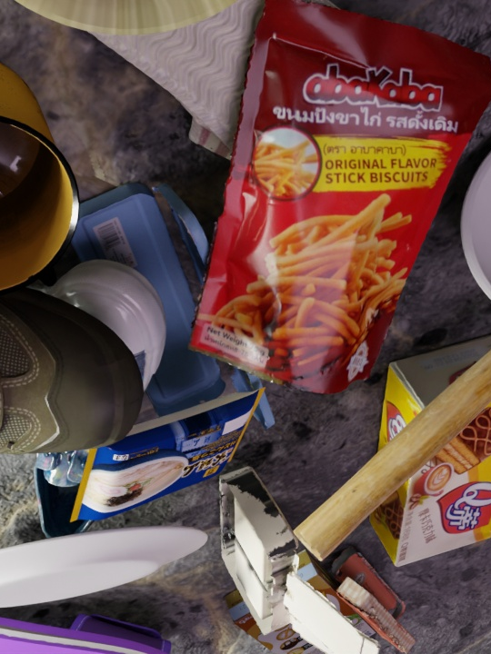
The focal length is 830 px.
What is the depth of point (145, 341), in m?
0.527
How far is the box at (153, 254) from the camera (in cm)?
56.8
